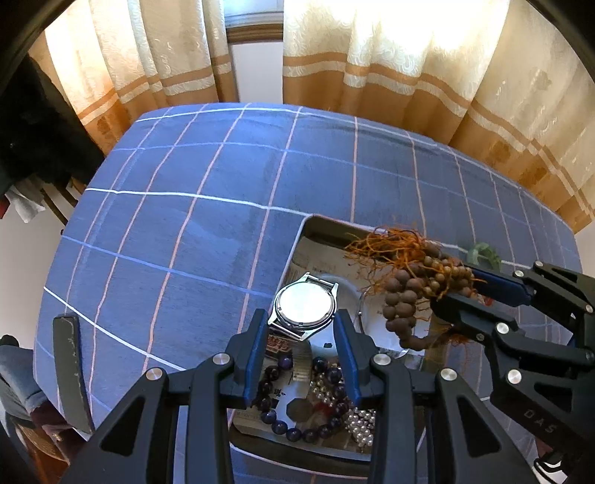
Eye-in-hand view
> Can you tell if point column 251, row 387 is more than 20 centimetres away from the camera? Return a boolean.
False
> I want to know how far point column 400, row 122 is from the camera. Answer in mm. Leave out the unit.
567
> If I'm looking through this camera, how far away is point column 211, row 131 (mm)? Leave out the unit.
292
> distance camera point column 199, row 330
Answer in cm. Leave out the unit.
19.0
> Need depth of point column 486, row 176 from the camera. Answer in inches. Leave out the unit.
11.4
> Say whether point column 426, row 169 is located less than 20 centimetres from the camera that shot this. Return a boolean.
False
